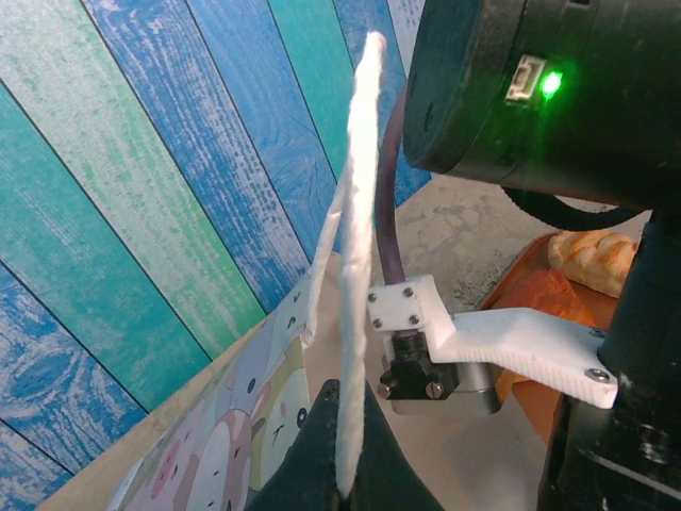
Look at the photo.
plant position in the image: Not in view
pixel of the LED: x=550, y=82
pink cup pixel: Not found
